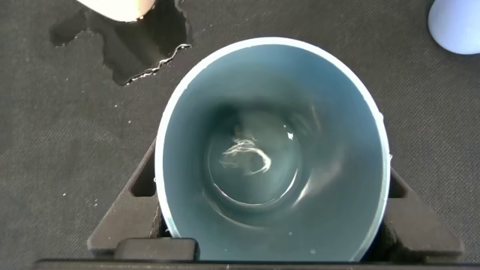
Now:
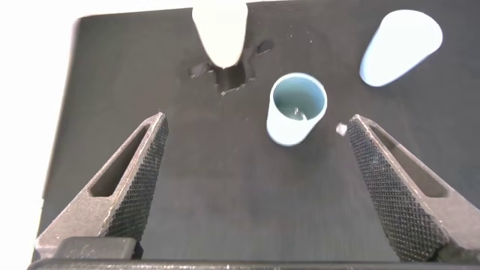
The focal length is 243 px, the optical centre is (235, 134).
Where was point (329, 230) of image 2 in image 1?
out of view
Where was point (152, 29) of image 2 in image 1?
out of view
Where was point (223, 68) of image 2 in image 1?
[120, 23]
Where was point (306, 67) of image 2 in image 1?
[304, 10]
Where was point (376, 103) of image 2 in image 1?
[467, 98]
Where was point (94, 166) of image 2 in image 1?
out of view
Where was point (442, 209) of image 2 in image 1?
on the gripper
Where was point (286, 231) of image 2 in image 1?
out of view
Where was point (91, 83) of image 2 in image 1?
out of view
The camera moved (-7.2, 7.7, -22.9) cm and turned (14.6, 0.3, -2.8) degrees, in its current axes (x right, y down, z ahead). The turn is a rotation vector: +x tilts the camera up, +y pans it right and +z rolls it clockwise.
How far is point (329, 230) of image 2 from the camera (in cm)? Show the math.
Match in image 1: out of view, so can't triangulate
Estimated depth ≈ 33.7 cm
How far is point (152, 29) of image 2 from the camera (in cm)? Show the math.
Match in image 1: out of view, so can't triangulate
Estimated depth ≈ 49.1 cm
